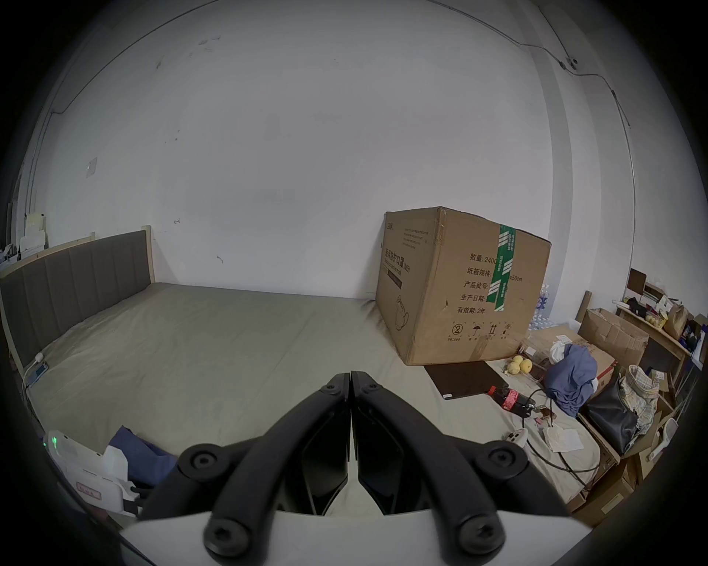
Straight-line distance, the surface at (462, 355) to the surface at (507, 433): 33.5 cm.
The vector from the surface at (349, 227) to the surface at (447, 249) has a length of 65.9 cm.
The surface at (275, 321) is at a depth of 82.2 cm.
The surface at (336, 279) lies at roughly 117.3 cm from the camera.
